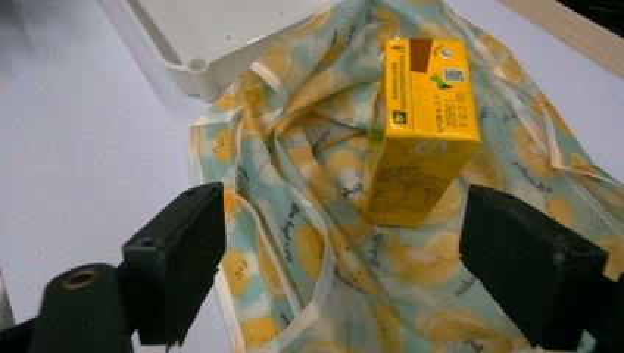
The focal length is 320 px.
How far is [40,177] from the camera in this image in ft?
0.83

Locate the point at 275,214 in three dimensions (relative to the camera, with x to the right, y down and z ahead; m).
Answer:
(-0.020, 0.021, 0.176)

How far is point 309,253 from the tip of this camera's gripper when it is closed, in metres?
0.06

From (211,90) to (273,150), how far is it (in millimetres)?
102

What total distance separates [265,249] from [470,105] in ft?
0.46

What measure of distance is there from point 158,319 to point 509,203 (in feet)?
0.29

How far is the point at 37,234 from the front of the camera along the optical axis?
22.9 centimetres

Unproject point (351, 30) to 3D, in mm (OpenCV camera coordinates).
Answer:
(29, -109, 237)

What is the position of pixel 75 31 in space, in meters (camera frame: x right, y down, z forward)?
(-0.247, -0.152, 0.333)

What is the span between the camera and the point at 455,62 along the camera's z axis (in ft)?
0.51

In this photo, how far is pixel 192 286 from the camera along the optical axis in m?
0.07

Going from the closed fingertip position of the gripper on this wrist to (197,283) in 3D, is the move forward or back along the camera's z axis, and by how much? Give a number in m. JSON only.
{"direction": "back", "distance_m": 0.035}

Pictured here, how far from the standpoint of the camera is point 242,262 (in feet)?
0.70

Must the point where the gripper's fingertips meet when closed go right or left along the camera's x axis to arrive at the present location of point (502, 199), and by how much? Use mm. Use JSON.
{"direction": "right", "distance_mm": 42}

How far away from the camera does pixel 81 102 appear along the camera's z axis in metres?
0.29

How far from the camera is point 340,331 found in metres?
0.15

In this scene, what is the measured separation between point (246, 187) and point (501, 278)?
0.509ft

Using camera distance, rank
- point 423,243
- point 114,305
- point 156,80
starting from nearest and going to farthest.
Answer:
point 114,305 → point 423,243 → point 156,80

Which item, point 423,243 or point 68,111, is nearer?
point 423,243

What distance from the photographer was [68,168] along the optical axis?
10.03 inches

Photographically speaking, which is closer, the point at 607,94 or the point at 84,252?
the point at 84,252

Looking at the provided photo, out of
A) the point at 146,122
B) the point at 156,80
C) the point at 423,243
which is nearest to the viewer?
the point at 423,243

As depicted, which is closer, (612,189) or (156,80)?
(612,189)

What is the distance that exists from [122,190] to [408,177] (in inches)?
8.28

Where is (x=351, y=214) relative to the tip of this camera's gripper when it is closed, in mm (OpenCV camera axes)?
(17, 18, 95)

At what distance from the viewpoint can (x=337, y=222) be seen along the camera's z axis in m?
0.20

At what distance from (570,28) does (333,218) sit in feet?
1.23
